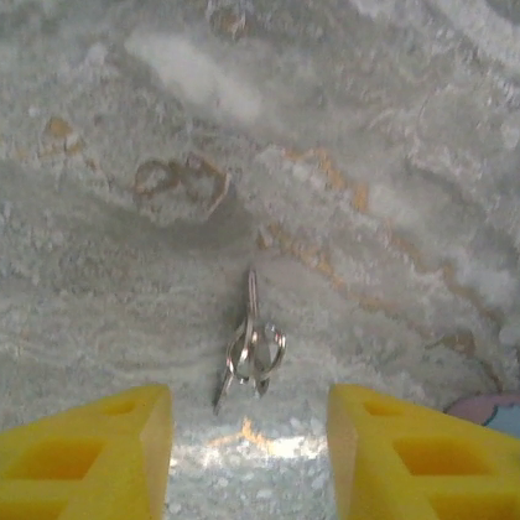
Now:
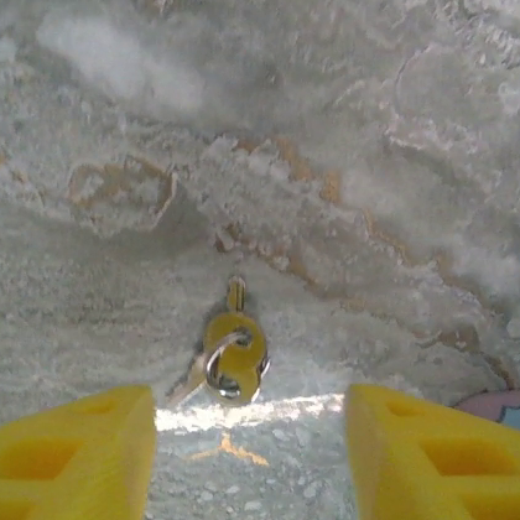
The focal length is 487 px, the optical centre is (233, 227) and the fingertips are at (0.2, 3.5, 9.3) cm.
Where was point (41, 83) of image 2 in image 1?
[123, 85]
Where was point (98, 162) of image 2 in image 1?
[163, 158]
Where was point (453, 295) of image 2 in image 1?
[456, 302]
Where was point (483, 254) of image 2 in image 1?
[482, 267]
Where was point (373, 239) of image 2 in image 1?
[391, 246]
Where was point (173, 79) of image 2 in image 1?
[237, 93]
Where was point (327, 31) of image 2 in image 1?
[367, 66]
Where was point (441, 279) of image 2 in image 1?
[446, 286]
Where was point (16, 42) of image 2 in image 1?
[107, 48]
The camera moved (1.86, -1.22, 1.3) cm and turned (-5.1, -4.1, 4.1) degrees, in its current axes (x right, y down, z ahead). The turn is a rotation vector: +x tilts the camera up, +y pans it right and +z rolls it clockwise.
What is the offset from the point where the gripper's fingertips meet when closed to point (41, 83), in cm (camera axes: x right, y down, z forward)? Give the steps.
Match in image 1: (123, 85)
Lens distortion: small
Without the rotation = (123, 85) rotated by (5.1, 4.1, -4.1) degrees = (145, 46)
Shift in x = 145 - 41 = 104 px
Pixels from centre = 145 - 233 = -88 px
Depth = (focal length * move right - pixels from centre * move ahead) / shift = (487 * 1.86 - (-88) * 1.3) / 104 = (905.82 - (-114.4)) / 104 = 1020.22 / 104 = 9.8 cm
Right of the camera = (x - centre x) * depth / focal length = (41 - 233) * 9.8 / 487 = -3.9 cm
Down from the camera = (y - centre y) * depth / focal length = (83 - 227) * 9.8 / 487 = -2.9 cm
From the fingertips = (right, down, depth) - fingertips = (-3.9, -2.9, 9.8) - (0.2, 3.5, 9.3) = (-4.1, -6.4, 0.5) cm
Between the fingers? no
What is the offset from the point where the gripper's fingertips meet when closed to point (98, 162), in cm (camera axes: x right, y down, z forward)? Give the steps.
Match in image 1: (163, 158)
Lens distortion: small
Without the rotation = (163, 158) rotated by (5.1, 4.1, -4.1) degrees = (191, 118)
Shift in x = 191 - 98 = 93 px
Pixels from centre = 191 - 233 = -42 px
Depth = (focal length * move right - pixels from centre * move ahead) / shift = (487 * 1.86 - (-42) * 1.3) / 93 = (905.82 - (-54.6)) / 93 = 960.42 / 93 = 10.3 cm
Right of the camera = (x - centre x) * depth / focal length = (98 - 233) * 10.3 / 487 = -2.9 cm
Down from the camera = (y - centre y) * depth / focal length = (162 - 227) * 10.3 / 487 = -1.4 cm
From the fingertips = (right, down, depth) - fingertips = (-2.9, -1.4, 10.3) - (0.2, 3.5, 9.3) = (-3.1, -4.9, 1.0) cm
Between the fingers? no
